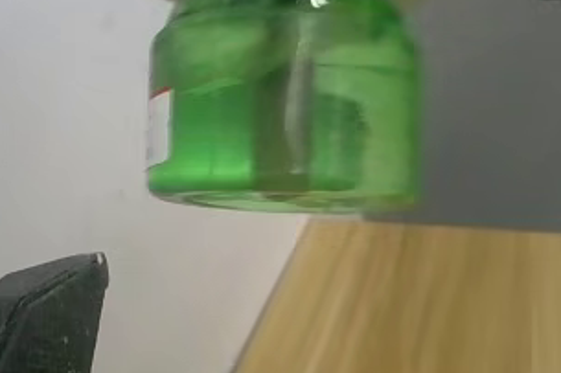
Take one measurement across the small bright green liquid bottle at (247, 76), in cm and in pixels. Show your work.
Real size ≈ 3.9 cm
Opposite edges: (151, 74), (418, 80)
Apparent size = sqrt((418 - 151)^2 + (80 - 74)^2) = 267 px
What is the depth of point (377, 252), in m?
0.599
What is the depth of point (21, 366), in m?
0.073
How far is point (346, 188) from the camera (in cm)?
10.0
